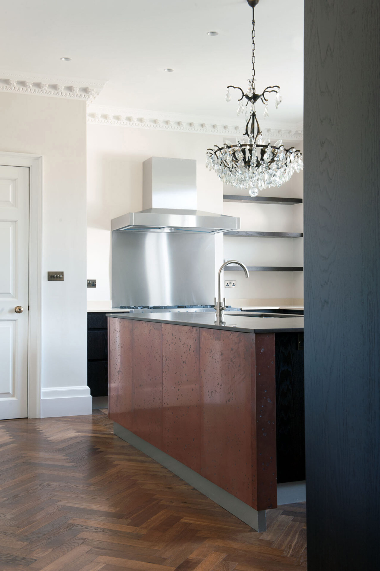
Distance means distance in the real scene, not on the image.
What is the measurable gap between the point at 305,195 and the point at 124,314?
118 inches

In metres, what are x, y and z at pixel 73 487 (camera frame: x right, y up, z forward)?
(-0.62, -1.07, 2.87)

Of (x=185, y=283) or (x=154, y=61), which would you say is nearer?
(x=154, y=61)

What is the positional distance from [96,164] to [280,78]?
211cm

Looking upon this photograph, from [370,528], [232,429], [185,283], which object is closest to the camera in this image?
[370,528]

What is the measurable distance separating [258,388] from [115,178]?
13.6 ft

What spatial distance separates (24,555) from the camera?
6.81ft

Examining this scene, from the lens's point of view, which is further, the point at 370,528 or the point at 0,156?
the point at 0,156

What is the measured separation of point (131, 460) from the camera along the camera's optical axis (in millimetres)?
3389

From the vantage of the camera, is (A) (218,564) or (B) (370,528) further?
(A) (218,564)

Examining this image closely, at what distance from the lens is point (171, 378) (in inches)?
120

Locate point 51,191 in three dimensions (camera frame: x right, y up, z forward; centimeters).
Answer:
(-125, 84, 489)

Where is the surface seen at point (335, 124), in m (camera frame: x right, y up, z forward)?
(0.24, 0.27, 0.92)

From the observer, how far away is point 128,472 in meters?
3.12

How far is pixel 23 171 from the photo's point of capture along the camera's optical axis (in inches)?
190

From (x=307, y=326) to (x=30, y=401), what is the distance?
4.19 meters

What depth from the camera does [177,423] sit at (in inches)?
117

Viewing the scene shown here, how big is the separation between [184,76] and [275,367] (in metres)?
3.36

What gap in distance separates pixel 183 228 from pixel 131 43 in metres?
2.02

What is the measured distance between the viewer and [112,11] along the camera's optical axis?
3768 mm

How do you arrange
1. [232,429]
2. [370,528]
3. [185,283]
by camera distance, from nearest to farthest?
[370,528] → [232,429] → [185,283]

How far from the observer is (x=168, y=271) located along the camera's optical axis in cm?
609

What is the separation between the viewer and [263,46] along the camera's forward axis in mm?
4277
